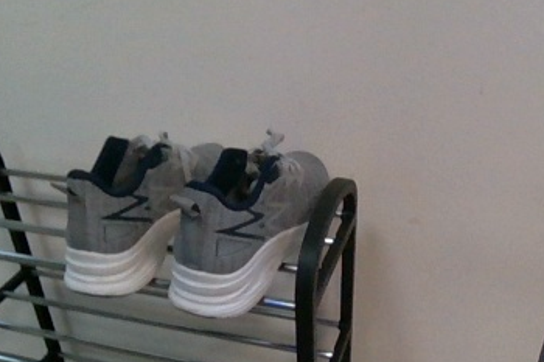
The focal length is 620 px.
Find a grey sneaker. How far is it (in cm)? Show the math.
Pixel: (246, 216)
Edges: (178, 194), (286, 253)
Size in the image = sqrt((286 - 178)^2 + (253 - 194)^2) = 123 px
Real size: about 10.6 cm
Depth = focal length * real size / size in the image = 620 * 10.6 / 123 = 53.4 cm
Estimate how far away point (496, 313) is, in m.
0.719
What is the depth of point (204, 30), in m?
0.627
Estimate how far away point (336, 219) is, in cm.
66.1
